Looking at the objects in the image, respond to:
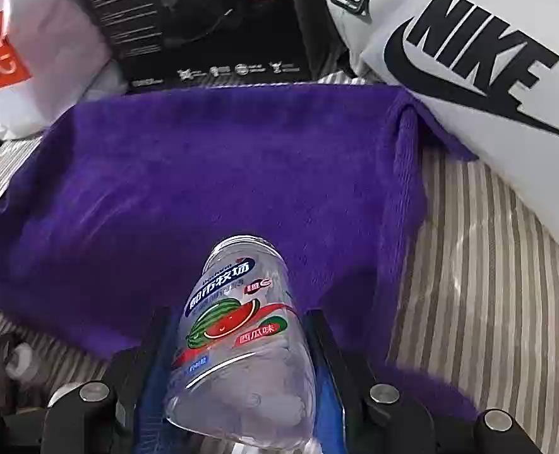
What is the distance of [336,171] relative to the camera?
0.821ft

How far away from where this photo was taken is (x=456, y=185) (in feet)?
0.749

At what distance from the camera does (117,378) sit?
77 millimetres

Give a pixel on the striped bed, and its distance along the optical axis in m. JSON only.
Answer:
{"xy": [548, 391], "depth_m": 0.141}

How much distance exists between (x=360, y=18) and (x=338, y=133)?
8.8cm

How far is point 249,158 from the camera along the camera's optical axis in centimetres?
27.7

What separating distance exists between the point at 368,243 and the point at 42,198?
286 millimetres

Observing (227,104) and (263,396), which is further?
(227,104)

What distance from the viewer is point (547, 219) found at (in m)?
0.176

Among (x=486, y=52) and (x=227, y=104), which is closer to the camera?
(x=486, y=52)

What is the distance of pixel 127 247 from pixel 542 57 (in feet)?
0.884

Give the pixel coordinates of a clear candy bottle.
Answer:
(239, 346)

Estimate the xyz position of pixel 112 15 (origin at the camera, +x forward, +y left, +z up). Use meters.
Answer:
(0.316, 0.160, 0.209)

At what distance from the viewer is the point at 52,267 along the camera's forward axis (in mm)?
256

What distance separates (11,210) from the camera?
280 mm

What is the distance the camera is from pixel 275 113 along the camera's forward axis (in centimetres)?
27.7

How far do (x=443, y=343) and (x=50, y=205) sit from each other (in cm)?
32.5

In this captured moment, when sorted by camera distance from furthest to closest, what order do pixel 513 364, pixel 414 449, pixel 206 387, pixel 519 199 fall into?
pixel 519 199
pixel 513 364
pixel 206 387
pixel 414 449

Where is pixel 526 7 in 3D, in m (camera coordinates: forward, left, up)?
(0.134, -0.119, 0.101)
